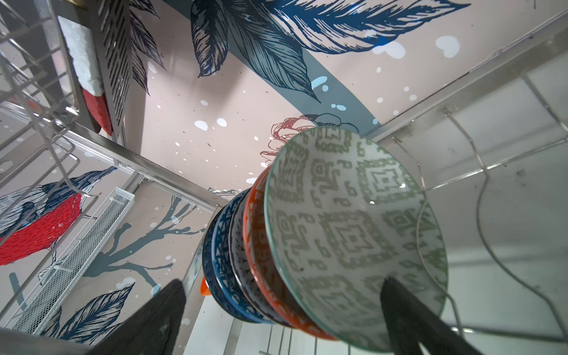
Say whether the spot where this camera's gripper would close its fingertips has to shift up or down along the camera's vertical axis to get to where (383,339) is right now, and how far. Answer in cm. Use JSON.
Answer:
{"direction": "down", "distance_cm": 1.8}

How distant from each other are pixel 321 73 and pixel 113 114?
300 millimetres

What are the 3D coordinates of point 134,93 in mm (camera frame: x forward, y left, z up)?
(447, 333, 172)

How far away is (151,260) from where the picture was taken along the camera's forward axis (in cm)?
63.2

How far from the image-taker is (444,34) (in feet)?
0.744

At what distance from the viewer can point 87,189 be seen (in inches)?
23.80

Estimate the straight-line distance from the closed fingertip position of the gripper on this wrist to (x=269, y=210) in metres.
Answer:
0.035

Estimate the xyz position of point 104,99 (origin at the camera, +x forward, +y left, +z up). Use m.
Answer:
(0.231, 0.208, 0.082)

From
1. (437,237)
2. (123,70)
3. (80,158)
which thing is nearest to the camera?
(437,237)

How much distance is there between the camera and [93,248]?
1.771ft

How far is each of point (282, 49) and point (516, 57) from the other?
0.256 meters

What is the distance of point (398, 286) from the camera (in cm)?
8.3

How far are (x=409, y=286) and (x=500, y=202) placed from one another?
0.100 meters

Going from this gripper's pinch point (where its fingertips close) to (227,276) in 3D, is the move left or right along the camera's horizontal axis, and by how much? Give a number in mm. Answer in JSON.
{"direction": "left", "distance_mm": 42}

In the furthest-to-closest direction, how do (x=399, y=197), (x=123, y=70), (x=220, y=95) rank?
(x=220, y=95) → (x=123, y=70) → (x=399, y=197)

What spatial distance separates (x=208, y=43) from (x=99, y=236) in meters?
0.581

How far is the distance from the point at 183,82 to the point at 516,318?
497 millimetres

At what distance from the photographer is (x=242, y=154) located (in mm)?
512

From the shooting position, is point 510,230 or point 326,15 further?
point 326,15

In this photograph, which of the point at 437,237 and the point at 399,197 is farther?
the point at 399,197

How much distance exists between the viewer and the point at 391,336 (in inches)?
3.32

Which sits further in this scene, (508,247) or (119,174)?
(119,174)

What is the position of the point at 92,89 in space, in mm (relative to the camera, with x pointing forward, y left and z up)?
(214, 205, 86)

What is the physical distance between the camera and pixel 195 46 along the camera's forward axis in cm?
32.9

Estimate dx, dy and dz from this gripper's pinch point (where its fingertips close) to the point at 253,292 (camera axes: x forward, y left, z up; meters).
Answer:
(0.039, 0.019, -0.023)

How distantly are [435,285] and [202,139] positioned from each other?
0.514 m

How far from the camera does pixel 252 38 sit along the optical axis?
29.5 cm
